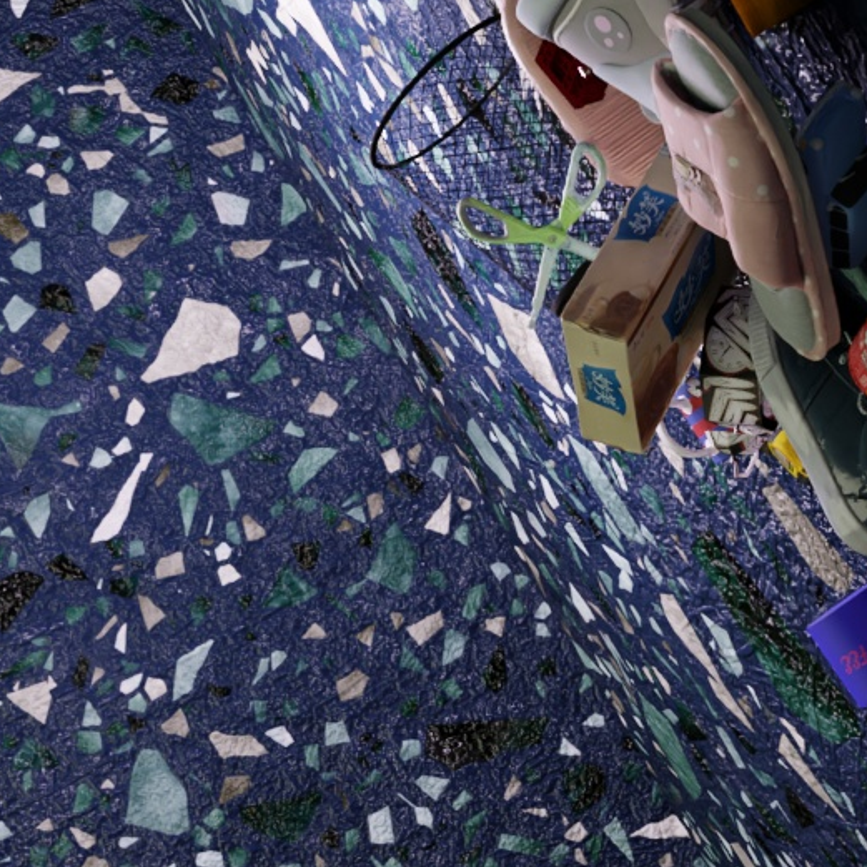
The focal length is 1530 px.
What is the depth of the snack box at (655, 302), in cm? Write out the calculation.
Edge pixels: (665, 152), (634, 453)
True span across the view ≈ 22.9 cm
Span in the image = √((665 - 634)² + (453 - 152)²) = 303 px
Distance = focal length × true span / span in the image = 1530 × 22.9 / 303 = 115.6 cm
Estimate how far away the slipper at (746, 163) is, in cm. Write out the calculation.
Edge pixels: (668, 12), (823, 358)
True span across the view ≈ 23.9 cm
Span in the image = √((823 - 668)² + (358 - 12)²) = 379 px
Distance = focal length × true span / span in the image = 1530 × 23.9 / 379 = 96.5 cm
